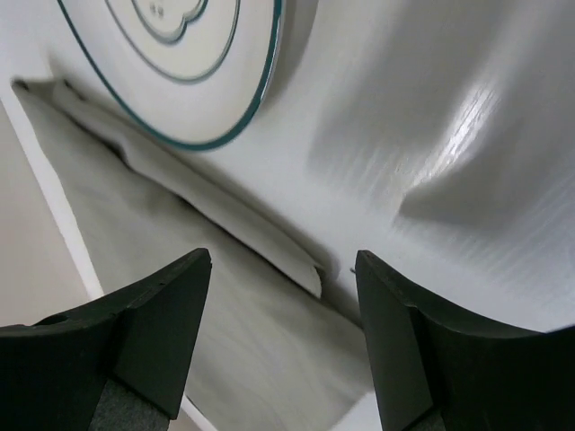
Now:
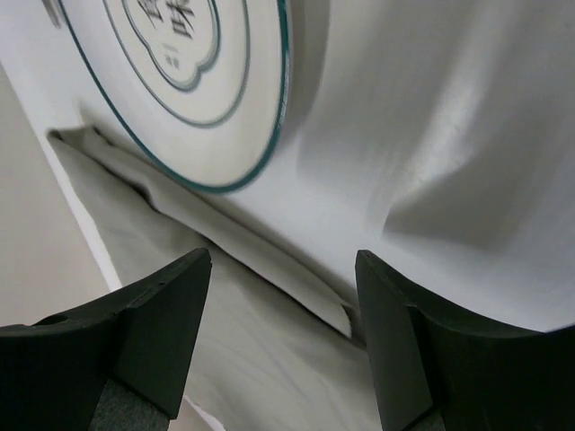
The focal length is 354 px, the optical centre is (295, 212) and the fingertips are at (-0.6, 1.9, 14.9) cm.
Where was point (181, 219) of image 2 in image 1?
[157, 179]
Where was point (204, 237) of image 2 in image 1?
[180, 198]
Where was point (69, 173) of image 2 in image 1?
[35, 126]
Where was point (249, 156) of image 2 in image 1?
[230, 115]
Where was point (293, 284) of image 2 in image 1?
[268, 246]
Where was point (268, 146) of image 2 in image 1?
[250, 105]
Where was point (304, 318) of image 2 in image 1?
[275, 278]
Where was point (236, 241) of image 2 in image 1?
[213, 203]
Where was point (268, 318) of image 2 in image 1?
[240, 279]
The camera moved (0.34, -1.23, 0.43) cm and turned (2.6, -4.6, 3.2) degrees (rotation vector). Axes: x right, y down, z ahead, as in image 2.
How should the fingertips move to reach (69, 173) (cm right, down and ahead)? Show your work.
In image 1: (35, 126)
Lens distortion: small, but the point shifts too little to triangulate reliably
Estimated depth ≈ 31.4 cm
Right of the camera ≈ -20.3 cm
Down from the camera ≈ -3.5 cm
Offset = (right, down, depth) - fingertips = (-20.3, -3.5, 31.4) - (-0.6, 1.9, 14.9) = (-19.7, -5.4, 16.5) cm
If I closed now, would that point be between the fingertips? no
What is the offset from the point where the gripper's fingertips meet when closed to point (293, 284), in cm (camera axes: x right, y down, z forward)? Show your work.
In image 1: (268, 246)
Lens distortion: small
Corrected for the turn = (268, 246) rotated by (-2.6, 4.6, -3.2) degrees = (299, 263)
Parallax in y = 263 - 284 = -21 px
Pixels from centre = 263 - 212 = 51 px
Depth = (focal length × move down - pixels from centre × move ahead) / parallax = (354 × (-1.23) - 51 × 0.43) / (-21) = (-435.42 - 21.93) / (-21) = -457.35 / (-21) = 21.8 cm
Right of the camera = (x - centre x) × depth / focal length = (293 - 295) × 21.8 / 354 = -0.1 cm
Down from the camera = (y - centre y) × depth / focal length = (284 - 212) × 21.8 / 354 = 4.4 cm
Offset = (right, down, depth) - fingertips = (-0.1, 4.4, 21.8) - (-0.6, 1.9, 14.9) = (0.5, 2.5, 6.9) cm
If I closed now, would that point be between the fingertips? no
